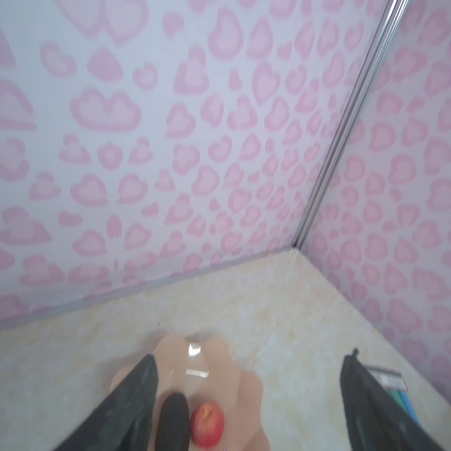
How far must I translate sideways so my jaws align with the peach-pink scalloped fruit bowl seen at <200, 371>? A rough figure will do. 0.08 m left
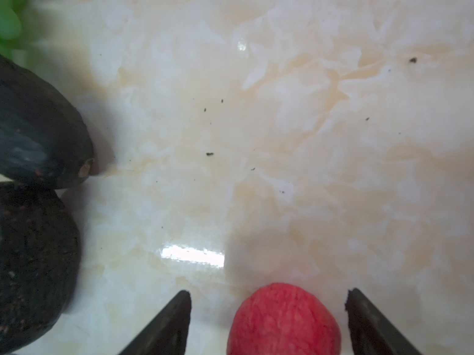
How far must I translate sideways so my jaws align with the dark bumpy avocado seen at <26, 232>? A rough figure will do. 0.12 m left
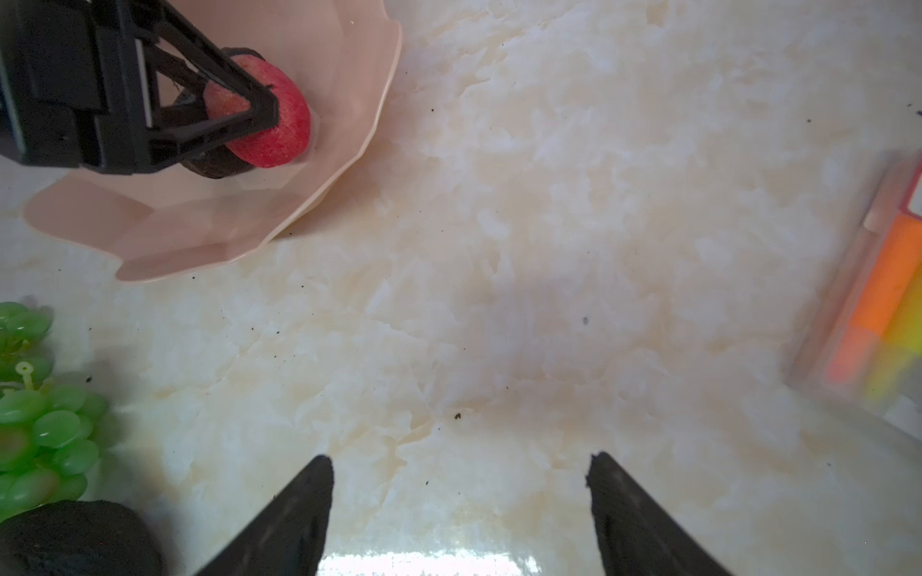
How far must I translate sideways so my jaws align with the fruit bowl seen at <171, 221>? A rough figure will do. 0.19 m left
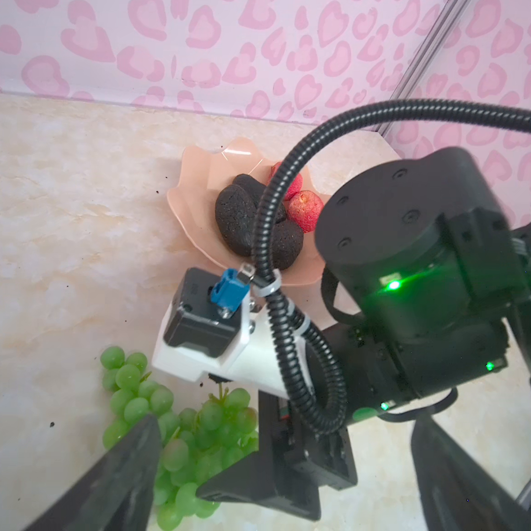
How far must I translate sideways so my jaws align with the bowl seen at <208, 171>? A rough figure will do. 0.10 m left
